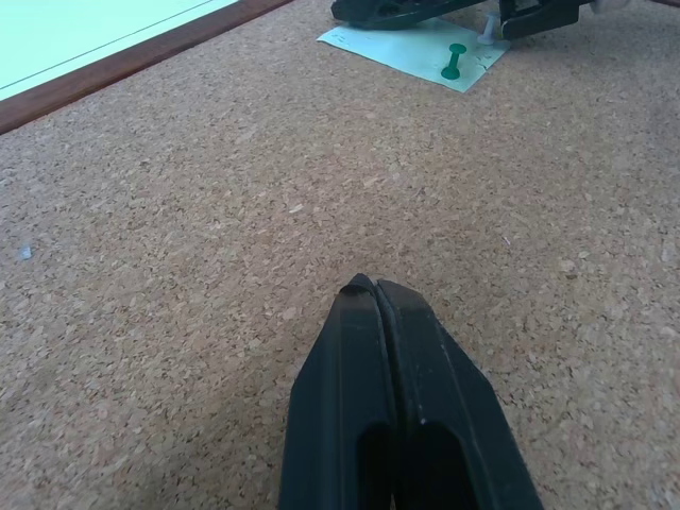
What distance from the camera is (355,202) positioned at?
129 mm

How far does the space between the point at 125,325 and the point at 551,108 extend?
162mm

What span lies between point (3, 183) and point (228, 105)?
80 mm

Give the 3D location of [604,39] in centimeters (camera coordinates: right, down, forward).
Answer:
(12.2, -10.1, 19.1)

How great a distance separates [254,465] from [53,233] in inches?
3.61

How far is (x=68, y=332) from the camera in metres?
0.103

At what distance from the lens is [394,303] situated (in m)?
0.087

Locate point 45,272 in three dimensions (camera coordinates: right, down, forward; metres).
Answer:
(-0.081, 0.004, 0.114)

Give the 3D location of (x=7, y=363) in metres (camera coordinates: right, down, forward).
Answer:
(-0.079, 0.025, 0.098)

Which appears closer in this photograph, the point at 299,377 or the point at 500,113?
the point at 299,377

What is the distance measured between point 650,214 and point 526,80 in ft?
0.254

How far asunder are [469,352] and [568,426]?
2.5 centimetres

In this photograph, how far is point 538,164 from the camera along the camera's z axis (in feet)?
0.455

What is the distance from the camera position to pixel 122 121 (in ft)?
0.510

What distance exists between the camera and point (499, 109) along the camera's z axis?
0.158 metres

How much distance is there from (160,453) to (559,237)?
0.379 feet

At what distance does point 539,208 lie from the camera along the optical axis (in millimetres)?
126

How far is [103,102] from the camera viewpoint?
16.3cm

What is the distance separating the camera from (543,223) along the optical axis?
0.123m

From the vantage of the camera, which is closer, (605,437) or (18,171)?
(605,437)

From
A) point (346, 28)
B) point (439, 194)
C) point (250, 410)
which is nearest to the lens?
point (250, 410)

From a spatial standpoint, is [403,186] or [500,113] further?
[500,113]

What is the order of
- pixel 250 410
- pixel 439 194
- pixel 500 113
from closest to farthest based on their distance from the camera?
pixel 250 410 → pixel 439 194 → pixel 500 113
